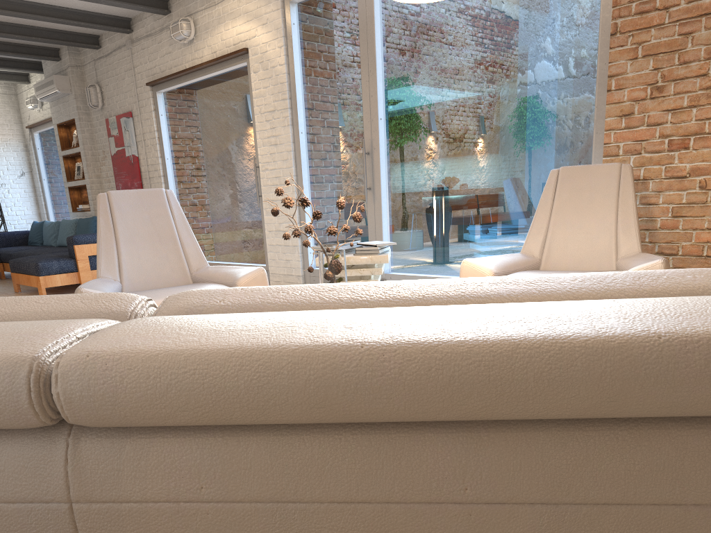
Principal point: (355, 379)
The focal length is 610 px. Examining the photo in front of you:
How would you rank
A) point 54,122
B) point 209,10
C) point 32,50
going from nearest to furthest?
1. point 209,10
2. point 32,50
3. point 54,122

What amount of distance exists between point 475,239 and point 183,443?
14.0 ft

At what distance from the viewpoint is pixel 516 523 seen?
2.16 feet

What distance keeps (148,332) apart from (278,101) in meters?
5.62

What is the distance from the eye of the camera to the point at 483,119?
436 cm

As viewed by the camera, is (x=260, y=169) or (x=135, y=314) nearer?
(x=135, y=314)

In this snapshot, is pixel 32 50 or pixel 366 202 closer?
pixel 366 202

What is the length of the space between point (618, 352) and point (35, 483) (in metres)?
0.66

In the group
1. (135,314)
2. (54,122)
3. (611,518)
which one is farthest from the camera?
(54,122)

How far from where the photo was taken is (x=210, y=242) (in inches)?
286

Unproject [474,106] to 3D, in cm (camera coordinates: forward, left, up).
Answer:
(439, -86, 198)

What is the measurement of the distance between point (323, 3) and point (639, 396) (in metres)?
5.59

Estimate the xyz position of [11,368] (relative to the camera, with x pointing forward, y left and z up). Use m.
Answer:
(0.66, 0.37, 0.01)

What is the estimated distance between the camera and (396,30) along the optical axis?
4701 millimetres

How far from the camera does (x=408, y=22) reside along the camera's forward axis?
4.61 m

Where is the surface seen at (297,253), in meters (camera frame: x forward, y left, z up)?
(6.02, 0.58, 1.25)

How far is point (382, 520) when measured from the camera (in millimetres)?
672

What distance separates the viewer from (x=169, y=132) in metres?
7.31

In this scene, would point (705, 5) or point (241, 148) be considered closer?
point (705, 5)

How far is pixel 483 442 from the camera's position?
0.65 m

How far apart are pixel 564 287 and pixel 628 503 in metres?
0.32

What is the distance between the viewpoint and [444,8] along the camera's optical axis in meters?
4.37

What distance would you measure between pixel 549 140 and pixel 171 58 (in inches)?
186
